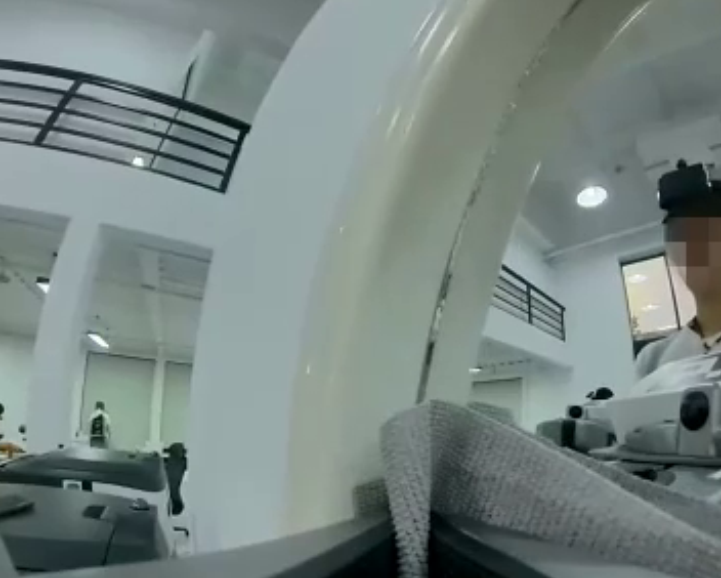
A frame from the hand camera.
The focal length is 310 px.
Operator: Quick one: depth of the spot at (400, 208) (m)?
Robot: 0.105 meters.
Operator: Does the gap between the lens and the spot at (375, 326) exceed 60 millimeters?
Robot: Yep.
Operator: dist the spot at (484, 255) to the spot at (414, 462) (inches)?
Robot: 3.3 inches.
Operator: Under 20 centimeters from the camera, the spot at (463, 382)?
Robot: Yep.
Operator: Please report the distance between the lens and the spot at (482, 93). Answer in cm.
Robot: 10.7 centimeters.
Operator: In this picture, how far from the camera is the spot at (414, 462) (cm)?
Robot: 8.8 centimeters.
